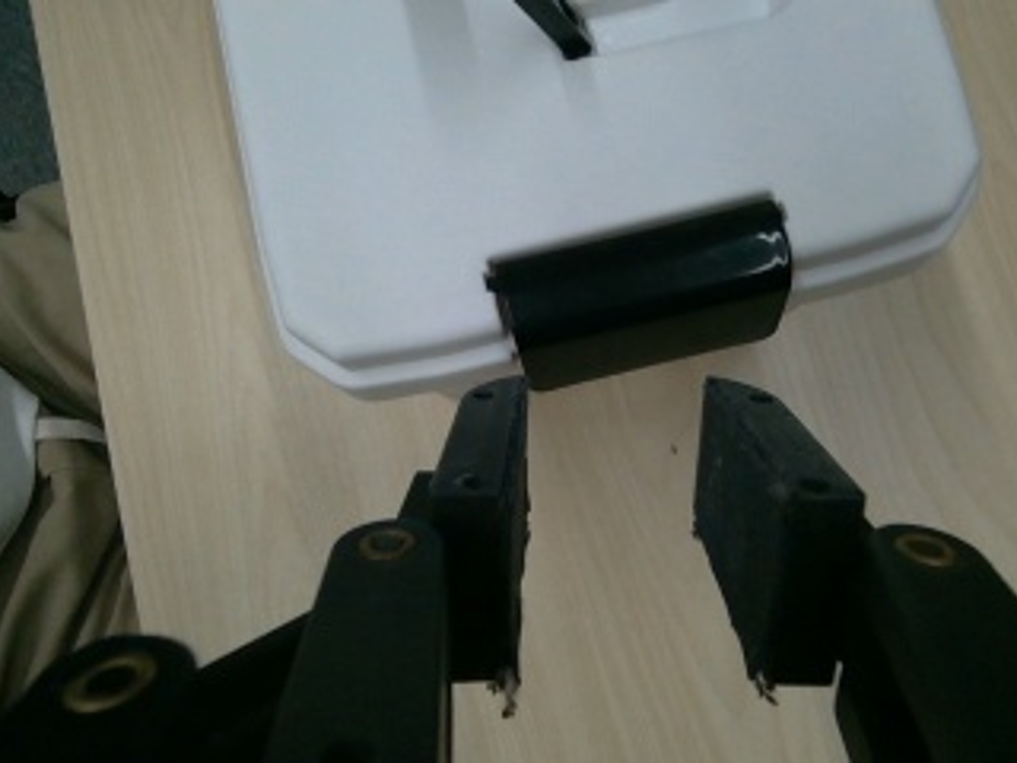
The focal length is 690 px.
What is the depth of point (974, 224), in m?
0.31
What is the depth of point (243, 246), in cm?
32.0
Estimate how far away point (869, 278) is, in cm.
18.3
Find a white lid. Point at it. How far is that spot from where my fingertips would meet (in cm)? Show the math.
Where the fingertips would meet: pixel (600, 421), depth: about 11.2 cm
White lid: pixel (449, 151), depth: about 16.8 cm
Ahead = object depth - fingertip depth = 16.8 - 11.2 = 5.6 cm
Right of the fingertips: about -3.2 cm
Down from the fingertips: about -6.2 cm
Distance = sqrt(ahead^2 + right^2 + down^2) = sqrt(5.6^2 + (-3.2)^2 + (-6.2)^2) = 8.9 cm
